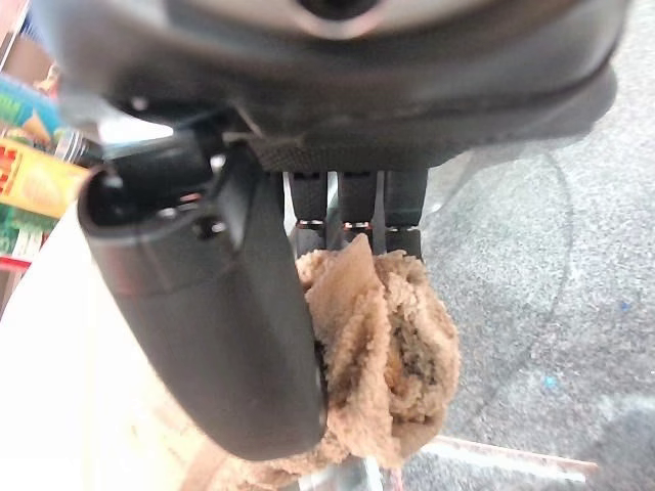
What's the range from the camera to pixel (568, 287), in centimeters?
roughly 39.4 cm

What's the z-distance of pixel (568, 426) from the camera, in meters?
roughly 0.361 m

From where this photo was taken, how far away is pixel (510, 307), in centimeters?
roughly 42.5 cm

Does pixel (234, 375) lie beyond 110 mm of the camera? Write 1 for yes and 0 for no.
0

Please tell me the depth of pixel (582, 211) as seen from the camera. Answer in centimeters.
roughly 40.8 cm

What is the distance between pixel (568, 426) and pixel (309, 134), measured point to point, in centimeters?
roughly 47.2 cm

